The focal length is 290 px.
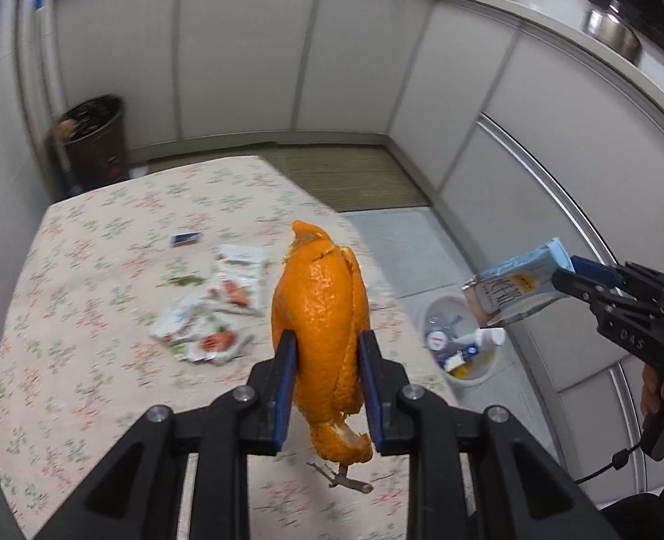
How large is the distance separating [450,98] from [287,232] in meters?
0.713

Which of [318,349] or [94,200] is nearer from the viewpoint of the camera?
[318,349]

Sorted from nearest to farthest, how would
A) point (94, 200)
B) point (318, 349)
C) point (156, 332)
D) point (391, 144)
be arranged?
point (318, 349) < point (156, 332) < point (94, 200) < point (391, 144)

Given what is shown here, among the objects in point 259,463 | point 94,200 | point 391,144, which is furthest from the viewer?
point 391,144

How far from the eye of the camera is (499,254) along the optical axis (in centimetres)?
69.3

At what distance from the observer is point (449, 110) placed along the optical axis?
0.740 m

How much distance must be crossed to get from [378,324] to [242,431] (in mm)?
302

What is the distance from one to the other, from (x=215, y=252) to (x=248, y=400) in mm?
327

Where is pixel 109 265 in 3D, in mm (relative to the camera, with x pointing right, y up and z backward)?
(-308, 5, -309)

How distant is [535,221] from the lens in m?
0.563

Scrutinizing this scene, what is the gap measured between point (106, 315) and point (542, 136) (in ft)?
2.917

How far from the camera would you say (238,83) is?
2.322 feet

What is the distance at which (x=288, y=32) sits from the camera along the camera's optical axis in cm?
61.6

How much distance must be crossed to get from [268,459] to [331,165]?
3.088 feet

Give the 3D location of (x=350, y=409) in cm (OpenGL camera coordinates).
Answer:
(0.8, -5.8, -11.0)

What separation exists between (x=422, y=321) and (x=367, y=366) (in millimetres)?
401

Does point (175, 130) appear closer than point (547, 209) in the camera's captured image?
No

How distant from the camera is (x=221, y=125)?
81.1cm

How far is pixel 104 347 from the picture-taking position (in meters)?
0.251

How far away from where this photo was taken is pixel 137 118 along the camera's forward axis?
64.6 centimetres

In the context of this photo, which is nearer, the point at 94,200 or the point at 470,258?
the point at 94,200

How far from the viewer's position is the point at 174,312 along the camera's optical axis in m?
0.291

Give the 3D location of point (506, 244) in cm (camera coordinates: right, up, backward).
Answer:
(47.0, 6.8, -66.4)
